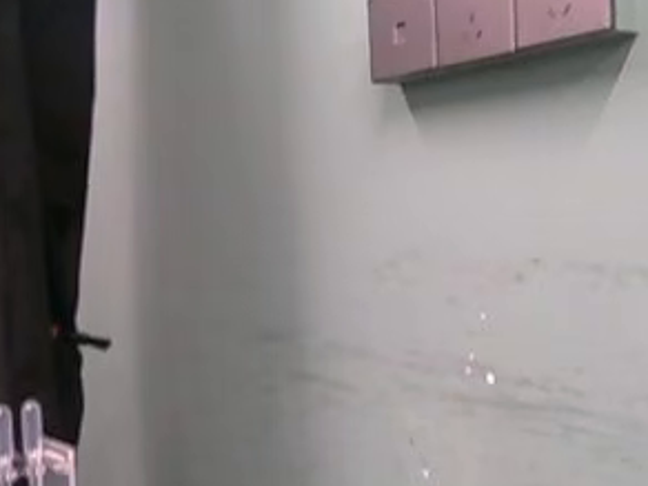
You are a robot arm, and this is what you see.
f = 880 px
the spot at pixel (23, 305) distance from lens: 96.1 centimetres
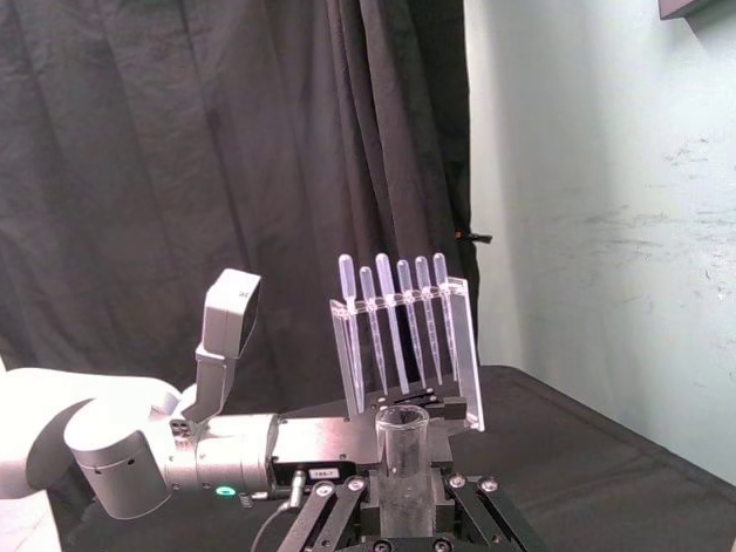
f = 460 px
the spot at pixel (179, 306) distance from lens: 120.1 centimetres
